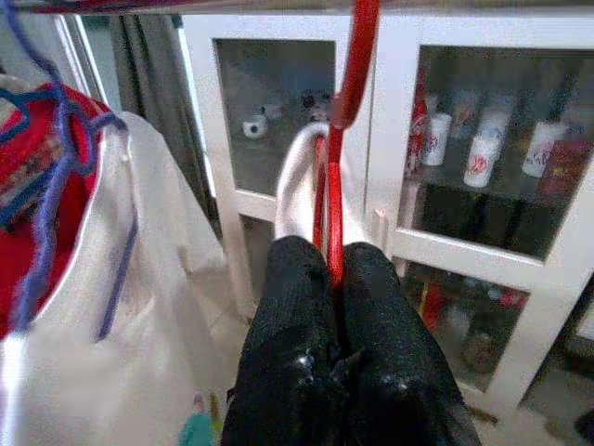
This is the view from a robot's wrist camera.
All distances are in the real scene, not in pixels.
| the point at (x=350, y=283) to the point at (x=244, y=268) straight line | 0.953m |
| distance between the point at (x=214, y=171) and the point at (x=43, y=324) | 0.689m |
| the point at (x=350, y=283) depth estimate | 0.080m |
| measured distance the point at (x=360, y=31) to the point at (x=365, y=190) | 0.628m |
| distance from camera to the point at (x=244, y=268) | 1.012m |
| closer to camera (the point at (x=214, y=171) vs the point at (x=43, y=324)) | the point at (x=43, y=324) |
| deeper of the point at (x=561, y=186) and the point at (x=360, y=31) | the point at (x=561, y=186) |
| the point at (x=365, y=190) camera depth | 0.687m |
